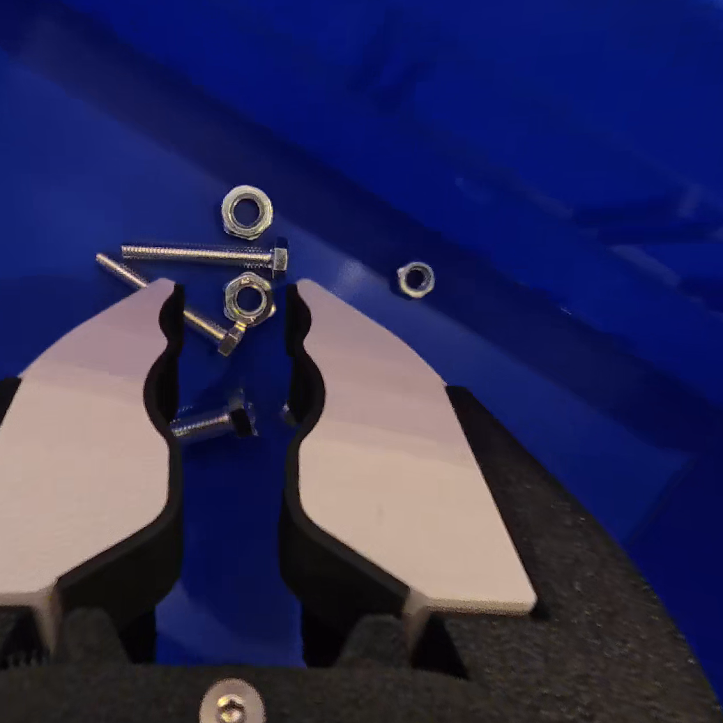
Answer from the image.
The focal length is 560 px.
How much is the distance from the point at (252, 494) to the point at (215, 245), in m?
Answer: 0.072 m or so.
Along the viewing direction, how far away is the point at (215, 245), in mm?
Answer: Maybe 141 mm.
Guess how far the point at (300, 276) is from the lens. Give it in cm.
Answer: It's roughly 15.2 cm from the lens.
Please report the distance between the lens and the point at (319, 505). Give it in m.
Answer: About 0.076 m.
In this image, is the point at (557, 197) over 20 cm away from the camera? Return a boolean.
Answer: False
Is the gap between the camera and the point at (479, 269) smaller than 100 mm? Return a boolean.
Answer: False
